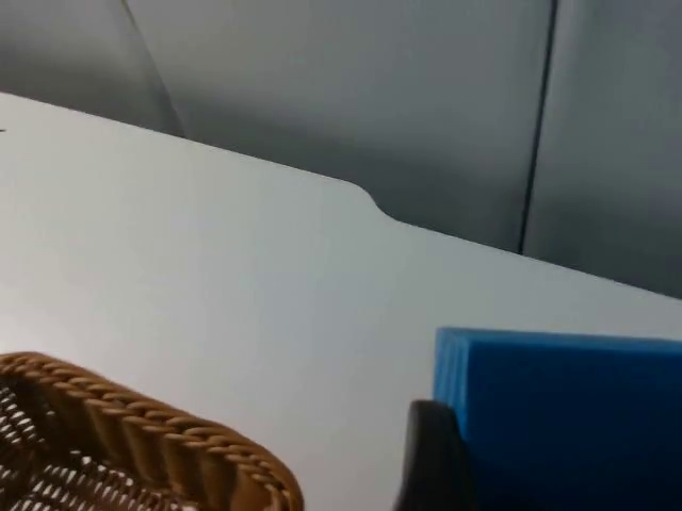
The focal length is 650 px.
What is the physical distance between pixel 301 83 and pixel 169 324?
0.260 metres

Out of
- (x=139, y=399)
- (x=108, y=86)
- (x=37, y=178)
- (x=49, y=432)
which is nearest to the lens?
(x=139, y=399)

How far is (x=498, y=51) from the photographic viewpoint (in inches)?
19.62

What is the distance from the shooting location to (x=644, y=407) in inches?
3.99

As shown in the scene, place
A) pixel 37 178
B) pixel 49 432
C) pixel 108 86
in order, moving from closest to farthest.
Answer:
pixel 49 432
pixel 37 178
pixel 108 86

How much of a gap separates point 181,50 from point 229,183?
150 millimetres

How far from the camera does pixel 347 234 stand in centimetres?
58.3

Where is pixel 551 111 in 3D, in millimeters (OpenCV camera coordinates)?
(168, -130, 519)

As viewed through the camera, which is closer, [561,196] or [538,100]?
[538,100]

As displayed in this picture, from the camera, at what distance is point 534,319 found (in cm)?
51.4

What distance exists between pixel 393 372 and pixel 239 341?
0.422 feet

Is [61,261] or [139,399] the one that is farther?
[61,261]

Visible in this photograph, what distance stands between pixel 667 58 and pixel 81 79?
63.9 cm

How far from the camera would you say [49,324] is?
556mm

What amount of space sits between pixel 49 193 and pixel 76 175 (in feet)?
0.104

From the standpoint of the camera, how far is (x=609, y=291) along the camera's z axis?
0.523 m

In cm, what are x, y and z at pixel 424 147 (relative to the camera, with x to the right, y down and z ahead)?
(8.0, -12.0, 61.2)

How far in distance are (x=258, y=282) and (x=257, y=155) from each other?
23.4 cm

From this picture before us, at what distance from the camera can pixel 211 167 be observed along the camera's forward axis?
2.144 feet

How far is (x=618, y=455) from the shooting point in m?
0.102

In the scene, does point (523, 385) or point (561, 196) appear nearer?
point (523, 385)

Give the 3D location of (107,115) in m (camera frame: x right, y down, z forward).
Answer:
(-0.293, -0.200, 0.824)

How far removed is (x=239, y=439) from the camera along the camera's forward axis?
327 millimetres
